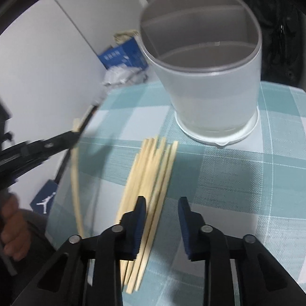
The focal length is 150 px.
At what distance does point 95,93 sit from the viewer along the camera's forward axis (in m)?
1.121

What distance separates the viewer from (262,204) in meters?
0.108

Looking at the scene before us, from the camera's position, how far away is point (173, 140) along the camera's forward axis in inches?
7.53

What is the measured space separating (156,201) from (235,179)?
90 millimetres

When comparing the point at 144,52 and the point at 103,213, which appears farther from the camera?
the point at 103,213

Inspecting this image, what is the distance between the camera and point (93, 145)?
256mm

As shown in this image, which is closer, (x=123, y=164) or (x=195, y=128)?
(x=195, y=128)

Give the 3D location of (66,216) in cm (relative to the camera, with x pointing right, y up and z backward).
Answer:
(-15.1, -10.5, -20.0)

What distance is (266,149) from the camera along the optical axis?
132 mm

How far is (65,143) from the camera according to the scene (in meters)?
0.145

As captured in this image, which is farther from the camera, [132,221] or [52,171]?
[52,171]

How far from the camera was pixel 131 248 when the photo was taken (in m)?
0.064

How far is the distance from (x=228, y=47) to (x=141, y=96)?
0.214m

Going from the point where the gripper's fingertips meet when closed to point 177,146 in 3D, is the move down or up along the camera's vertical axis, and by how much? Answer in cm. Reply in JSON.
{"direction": "up", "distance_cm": 5.4}

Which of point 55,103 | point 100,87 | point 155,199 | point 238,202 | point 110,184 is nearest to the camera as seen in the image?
point 238,202

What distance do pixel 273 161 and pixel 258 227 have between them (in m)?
0.076

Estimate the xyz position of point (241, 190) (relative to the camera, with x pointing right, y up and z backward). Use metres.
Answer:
(0.090, -0.038, -0.125)

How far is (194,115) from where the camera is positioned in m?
0.134

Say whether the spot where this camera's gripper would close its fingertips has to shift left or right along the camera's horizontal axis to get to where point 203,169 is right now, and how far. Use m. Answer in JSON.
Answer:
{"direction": "right", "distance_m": 0.046}

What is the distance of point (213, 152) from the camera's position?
16.0cm

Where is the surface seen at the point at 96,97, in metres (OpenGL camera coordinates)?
(-0.469, 0.460, -1.085)

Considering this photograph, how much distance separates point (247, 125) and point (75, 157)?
29.7 cm

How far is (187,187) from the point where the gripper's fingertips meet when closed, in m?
0.038

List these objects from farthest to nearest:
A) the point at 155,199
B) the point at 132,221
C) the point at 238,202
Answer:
the point at 155,199 > the point at 238,202 > the point at 132,221

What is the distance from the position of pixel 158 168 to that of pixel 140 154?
0.037m

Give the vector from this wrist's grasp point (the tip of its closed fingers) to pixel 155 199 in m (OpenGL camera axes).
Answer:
(-0.007, -0.007, -0.031)

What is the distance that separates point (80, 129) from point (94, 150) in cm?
94.2
